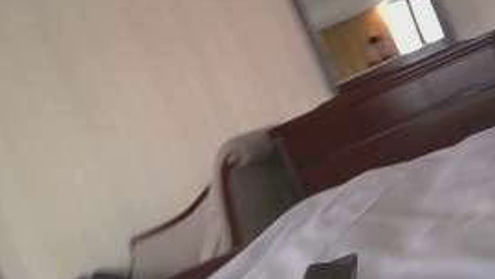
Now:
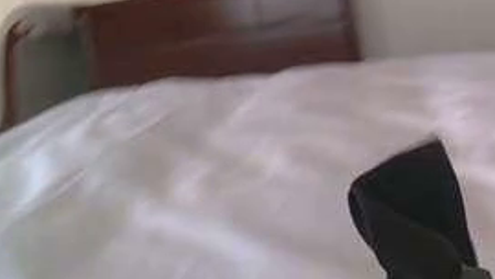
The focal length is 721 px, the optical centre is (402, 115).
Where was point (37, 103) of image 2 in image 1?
[263, 218]
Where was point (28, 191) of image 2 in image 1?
[292, 275]
